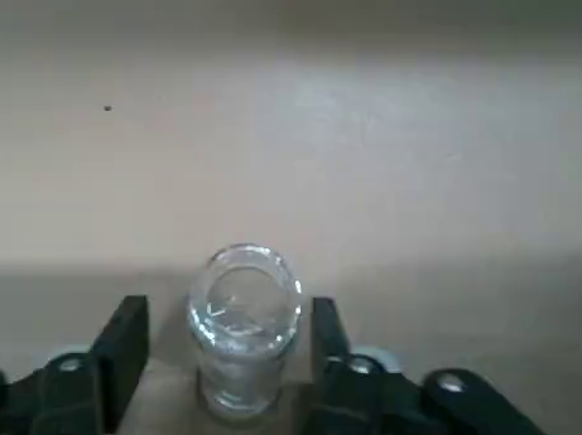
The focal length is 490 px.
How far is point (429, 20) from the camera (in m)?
0.260
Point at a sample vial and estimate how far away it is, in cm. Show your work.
Location: (243, 332)
Edges: (187, 325), (294, 340)
Apparent size = √((294 - 187)² + (340 - 325)²) = 108 px
True size ≈ 2.7 cm
Depth = focal length × true size / apparent size = 490 × 2.7 / 108 = 12.2 cm
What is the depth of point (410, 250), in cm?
18.5
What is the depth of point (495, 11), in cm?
26.6
